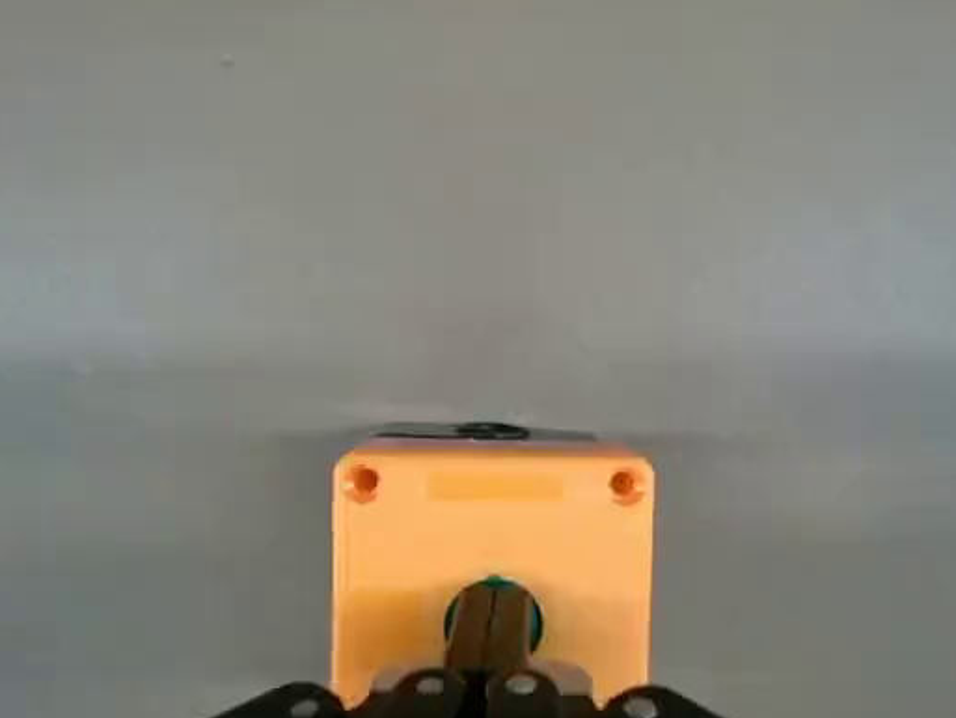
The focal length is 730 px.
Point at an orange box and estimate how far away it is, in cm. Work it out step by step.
Position in the image: (440, 511)
Opposite edges: (334, 564), (651, 564)
Size in pixels = 651 - 334 = 317 px
Physical size ≈ 7.3 cm
Depth = focal length × physical size / size in pixels = 730 × 7.3 / 317 = 16.8 cm
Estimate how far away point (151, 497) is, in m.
0.226
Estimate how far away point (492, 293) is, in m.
0.229
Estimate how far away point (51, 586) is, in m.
0.226
